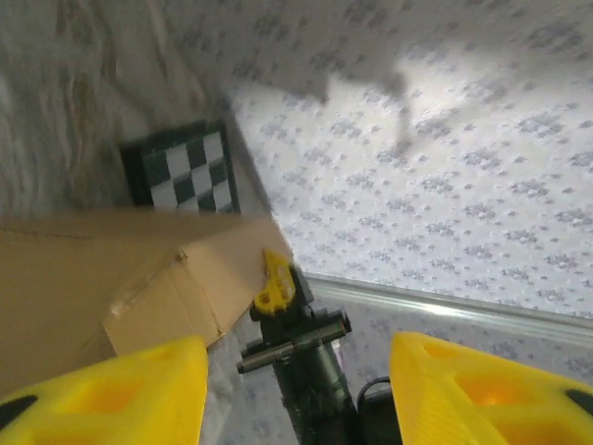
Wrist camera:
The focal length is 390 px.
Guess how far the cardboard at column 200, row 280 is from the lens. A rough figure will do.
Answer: 213 millimetres or so.
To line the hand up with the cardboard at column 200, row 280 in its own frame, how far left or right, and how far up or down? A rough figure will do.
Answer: The gripper should go 53 millimetres to the left and 55 millimetres down.
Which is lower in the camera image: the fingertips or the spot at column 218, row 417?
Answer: The spot at column 218, row 417 is lower in the camera image.
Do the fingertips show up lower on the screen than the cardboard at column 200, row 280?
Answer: Yes.
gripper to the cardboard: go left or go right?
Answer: From what I can see, left.
